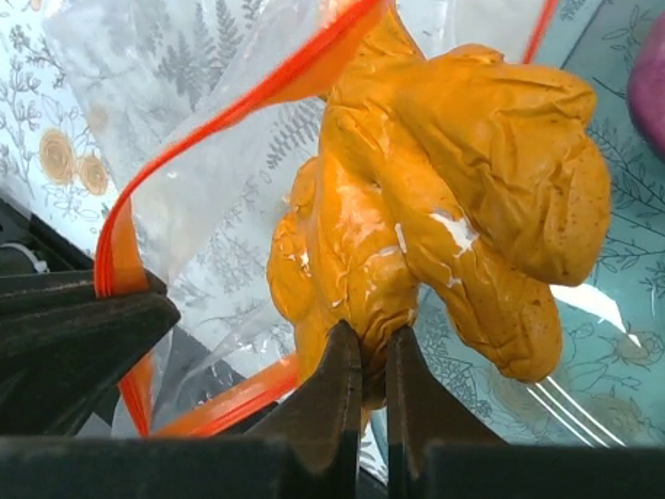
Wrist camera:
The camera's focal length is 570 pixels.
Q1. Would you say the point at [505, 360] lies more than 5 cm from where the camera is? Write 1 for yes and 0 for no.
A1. 1

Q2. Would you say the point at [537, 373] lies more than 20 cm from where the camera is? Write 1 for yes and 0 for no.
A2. 0

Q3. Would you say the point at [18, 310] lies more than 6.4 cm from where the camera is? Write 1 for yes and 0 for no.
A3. 1

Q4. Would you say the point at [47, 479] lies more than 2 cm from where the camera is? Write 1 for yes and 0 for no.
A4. 1

